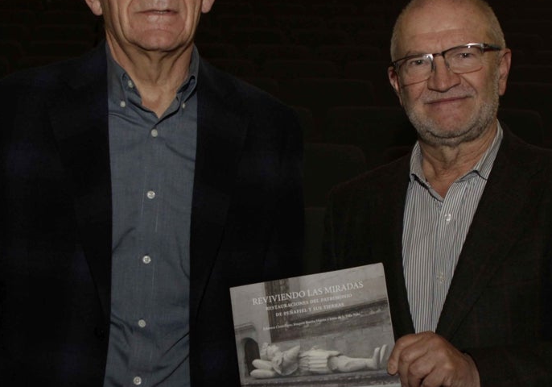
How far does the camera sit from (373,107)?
476 cm

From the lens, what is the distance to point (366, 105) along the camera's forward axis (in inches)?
216

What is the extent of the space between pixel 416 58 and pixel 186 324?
0.71 metres

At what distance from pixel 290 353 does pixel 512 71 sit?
515 cm

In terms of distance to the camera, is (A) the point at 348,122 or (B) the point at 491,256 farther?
(A) the point at 348,122

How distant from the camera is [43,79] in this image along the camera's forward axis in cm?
168

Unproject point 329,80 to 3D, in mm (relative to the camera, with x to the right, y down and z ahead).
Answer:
(311, -657, 5585)

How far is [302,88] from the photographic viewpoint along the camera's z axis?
5.49 m

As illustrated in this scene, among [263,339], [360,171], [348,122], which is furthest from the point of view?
[348,122]

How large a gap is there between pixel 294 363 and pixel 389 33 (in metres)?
7.14

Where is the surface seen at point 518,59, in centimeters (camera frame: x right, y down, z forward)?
(177, -98, 701)

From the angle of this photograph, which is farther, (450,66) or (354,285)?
(450,66)

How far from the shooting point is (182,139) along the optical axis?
5.57ft

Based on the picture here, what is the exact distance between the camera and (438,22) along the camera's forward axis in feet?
6.23

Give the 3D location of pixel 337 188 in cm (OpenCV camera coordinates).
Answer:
(13, -1, 203)

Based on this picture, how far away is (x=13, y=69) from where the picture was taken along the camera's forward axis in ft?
20.4

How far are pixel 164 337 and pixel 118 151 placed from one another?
0.33 meters

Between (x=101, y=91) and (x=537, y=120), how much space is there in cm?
314

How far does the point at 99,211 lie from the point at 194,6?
15.7 inches

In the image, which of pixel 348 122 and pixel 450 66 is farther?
pixel 348 122

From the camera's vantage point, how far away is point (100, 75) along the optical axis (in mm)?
1704

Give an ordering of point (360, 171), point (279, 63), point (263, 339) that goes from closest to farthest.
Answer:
point (263, 339) < point (360, 171) < point (279, 63)

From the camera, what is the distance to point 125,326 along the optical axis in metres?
1.58
